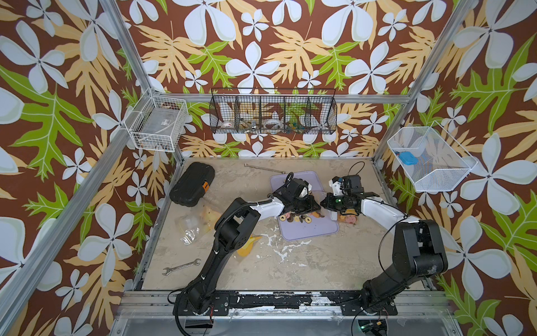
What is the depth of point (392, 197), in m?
1.118
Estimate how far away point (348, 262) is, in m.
0.858
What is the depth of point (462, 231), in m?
0.706
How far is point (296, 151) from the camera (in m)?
1.240
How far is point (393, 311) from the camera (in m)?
0.741
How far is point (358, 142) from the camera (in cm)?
119.5
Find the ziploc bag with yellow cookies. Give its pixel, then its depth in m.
(188, 227), 0.953 m
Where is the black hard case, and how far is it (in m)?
(194, 182), 1.038 m
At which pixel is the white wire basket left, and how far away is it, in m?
(156, 123), 0.870 m
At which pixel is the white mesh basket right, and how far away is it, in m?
(442, 163), 0.786 m
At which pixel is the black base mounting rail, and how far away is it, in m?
(350, 303), 0.755 m
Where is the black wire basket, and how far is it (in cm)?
(302, 111), 98.8 cm
